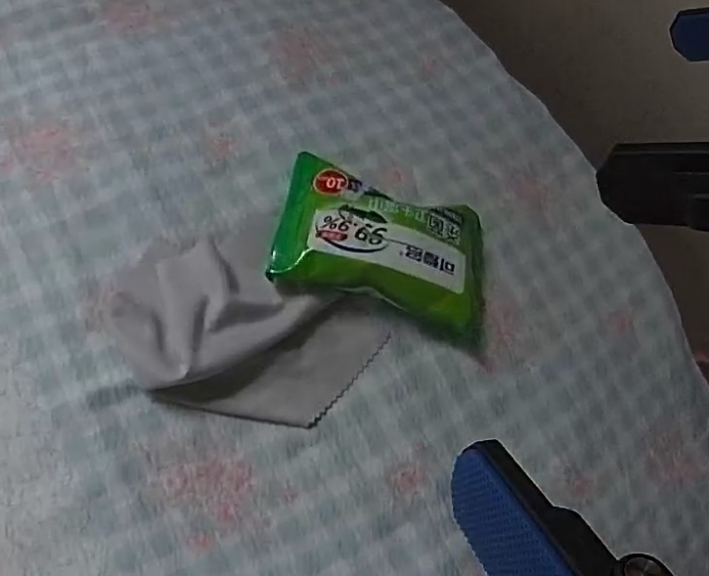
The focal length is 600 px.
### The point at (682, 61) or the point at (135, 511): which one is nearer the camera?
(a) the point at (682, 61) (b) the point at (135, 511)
b

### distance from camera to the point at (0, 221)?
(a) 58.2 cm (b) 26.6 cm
b

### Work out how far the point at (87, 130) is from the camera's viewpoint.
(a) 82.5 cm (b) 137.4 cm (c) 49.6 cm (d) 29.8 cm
d

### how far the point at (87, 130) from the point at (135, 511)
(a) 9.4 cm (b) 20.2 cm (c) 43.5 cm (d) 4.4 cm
b

